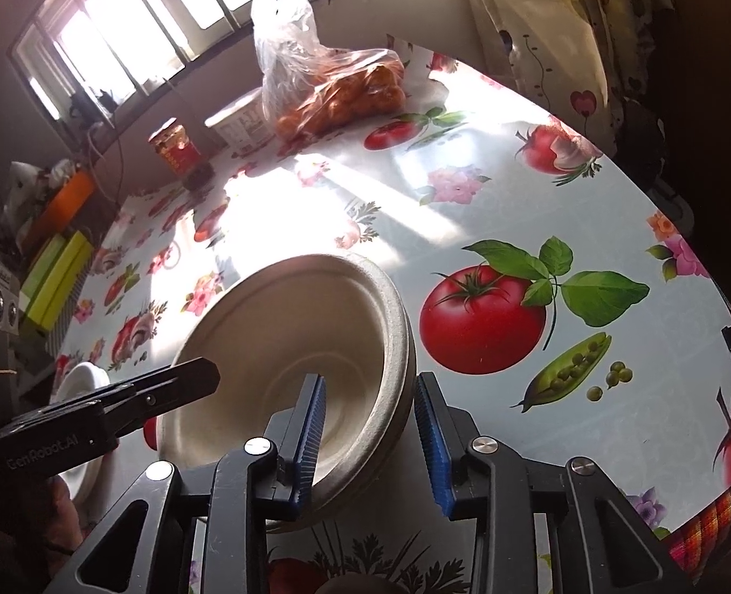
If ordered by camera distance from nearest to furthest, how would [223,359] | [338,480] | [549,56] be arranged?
1. [338,480]
2. [223,359]
3. [549,56]

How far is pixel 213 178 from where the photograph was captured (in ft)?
1.719

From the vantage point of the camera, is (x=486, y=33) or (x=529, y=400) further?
(x=486, y=33)

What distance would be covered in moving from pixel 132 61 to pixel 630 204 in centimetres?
96.6

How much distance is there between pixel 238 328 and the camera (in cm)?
17.5

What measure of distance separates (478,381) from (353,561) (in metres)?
0.107

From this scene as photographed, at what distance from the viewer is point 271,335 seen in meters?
0.177

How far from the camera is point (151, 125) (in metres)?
0.612

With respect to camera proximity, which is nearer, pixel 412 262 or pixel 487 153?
pixel 412 262

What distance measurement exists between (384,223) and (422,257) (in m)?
0.052

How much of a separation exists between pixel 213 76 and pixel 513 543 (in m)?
0.839

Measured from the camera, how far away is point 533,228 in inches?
7.43

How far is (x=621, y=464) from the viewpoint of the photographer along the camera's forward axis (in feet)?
0.314

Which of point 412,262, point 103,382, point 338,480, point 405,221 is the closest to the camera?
point 338,480

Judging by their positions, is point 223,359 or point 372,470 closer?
point 372,470

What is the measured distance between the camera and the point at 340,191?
11.95 inches

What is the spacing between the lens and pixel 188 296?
1.017ft

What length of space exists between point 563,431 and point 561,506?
0.075 m

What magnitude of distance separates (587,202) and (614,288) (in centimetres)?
7.1

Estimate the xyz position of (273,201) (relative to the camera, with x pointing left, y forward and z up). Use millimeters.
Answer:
(103, 350, 107)

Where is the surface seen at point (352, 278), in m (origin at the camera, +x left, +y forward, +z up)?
(0.006, 0.147, 0.008)

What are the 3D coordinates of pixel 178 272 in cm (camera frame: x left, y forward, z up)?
(22.6, 35.4, 3.0)

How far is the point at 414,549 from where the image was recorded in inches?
4.45
